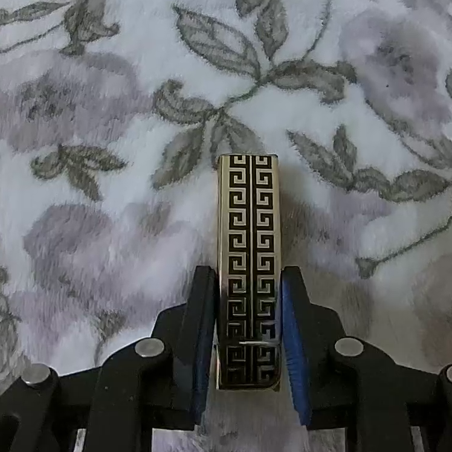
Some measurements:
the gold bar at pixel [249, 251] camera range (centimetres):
11.7
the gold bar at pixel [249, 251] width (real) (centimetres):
2.0
